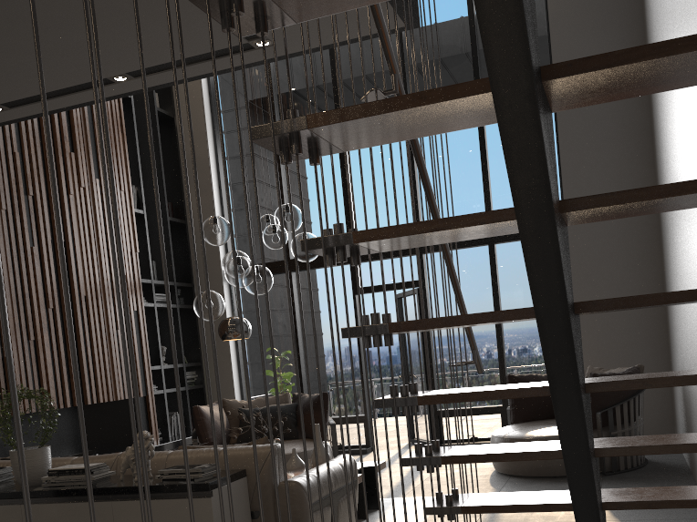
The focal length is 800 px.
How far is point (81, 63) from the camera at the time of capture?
12.2ft

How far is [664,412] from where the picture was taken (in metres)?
8.52

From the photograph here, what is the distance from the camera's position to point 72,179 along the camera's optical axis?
27.0 feet

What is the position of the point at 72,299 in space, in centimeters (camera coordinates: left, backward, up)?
(271, -790, -38)

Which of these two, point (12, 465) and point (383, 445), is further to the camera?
point (383, 445)

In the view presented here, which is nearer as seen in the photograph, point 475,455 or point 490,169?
point 475,455

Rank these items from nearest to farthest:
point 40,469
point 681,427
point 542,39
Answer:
1. point 40,469
2. point 681,427
3. point 542,39

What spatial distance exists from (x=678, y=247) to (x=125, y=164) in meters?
5.88

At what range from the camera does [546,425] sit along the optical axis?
284 inches

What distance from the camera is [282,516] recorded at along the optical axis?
4.05m

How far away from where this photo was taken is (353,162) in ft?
33.5

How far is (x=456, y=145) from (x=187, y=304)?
12.9ft

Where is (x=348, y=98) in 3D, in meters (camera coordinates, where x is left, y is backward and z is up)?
(0.00, -10.28, 1.95)

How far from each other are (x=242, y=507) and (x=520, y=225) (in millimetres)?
2829

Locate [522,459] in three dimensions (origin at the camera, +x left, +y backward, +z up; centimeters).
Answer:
(-56, -250, -63)

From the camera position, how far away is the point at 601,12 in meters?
9.12

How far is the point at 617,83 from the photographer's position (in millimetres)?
1689

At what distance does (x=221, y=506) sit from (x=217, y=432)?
673cm

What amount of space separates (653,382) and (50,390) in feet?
20.8

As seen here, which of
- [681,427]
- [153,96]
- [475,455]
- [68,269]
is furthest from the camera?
[153,96]

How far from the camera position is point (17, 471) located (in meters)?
4.22

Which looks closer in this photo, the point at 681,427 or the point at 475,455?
the point at 475,455

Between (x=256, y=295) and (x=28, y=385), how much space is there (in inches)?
242
